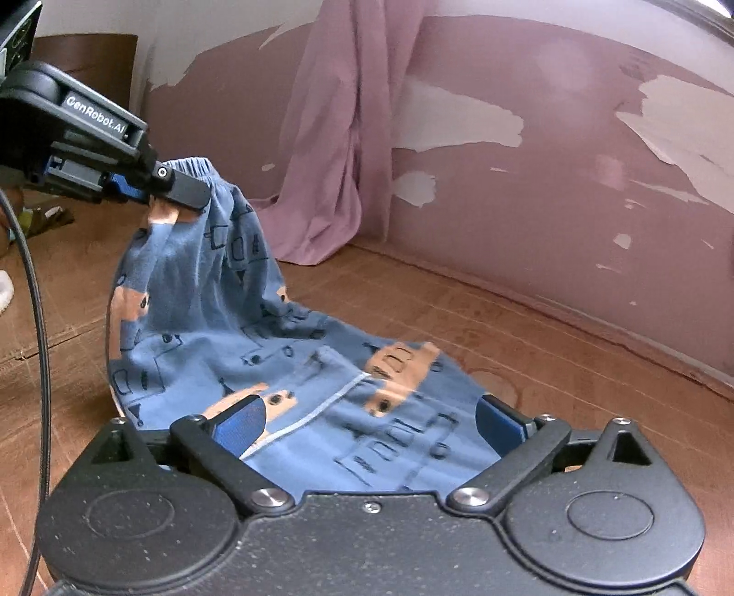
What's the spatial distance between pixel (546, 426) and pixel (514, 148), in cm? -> 50.2 cm.
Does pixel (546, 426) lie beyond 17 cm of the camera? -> No.
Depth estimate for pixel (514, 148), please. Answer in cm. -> 45.5 cm.
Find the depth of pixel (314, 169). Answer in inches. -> 20.5 in.
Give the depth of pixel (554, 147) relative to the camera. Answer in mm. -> 424 mm.
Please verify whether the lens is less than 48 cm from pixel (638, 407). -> Yes.
